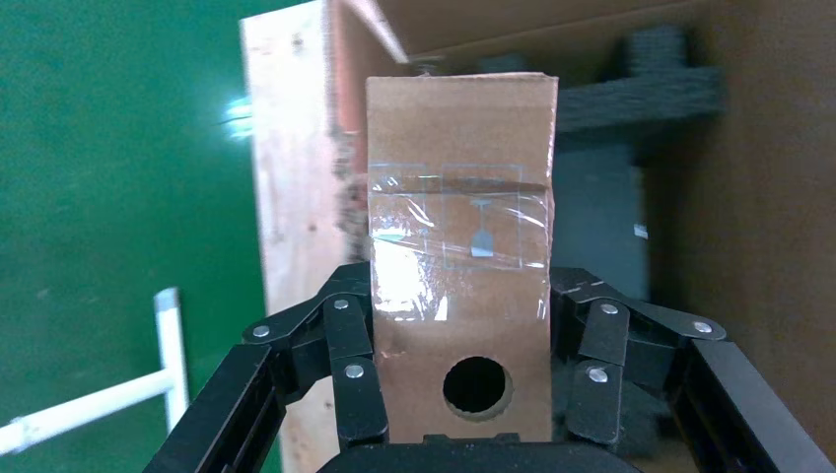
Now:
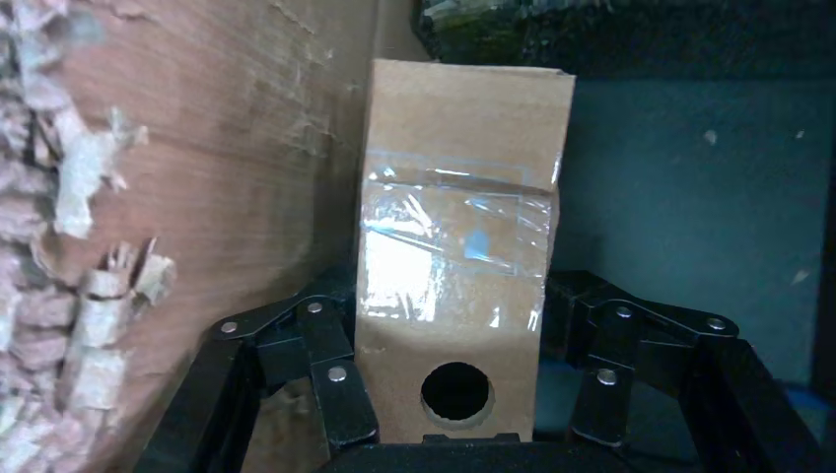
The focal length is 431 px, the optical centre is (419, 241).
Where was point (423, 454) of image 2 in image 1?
on the gripper
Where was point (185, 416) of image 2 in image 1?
on the gripper
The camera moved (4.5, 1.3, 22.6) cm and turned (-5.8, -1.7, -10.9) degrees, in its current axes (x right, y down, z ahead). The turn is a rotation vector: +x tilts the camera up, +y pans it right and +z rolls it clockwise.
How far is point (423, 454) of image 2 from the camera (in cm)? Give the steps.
Match in image 1: it moves with the camera, so can't triangulate
Estimated depth ≈ 7.1 cm
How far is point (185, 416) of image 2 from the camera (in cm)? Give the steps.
Match in image 1: it moves with the camera, so can't triangulate
Estimated depth ≈ 8.4 cm
